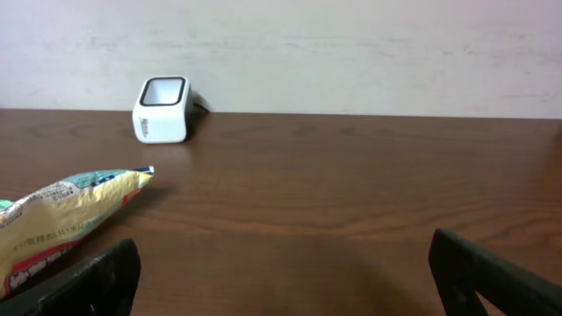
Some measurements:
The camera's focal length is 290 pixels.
my fingertips and the pale yellow plastic snack bag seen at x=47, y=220: how far apart?
Answer:
0.255 meters
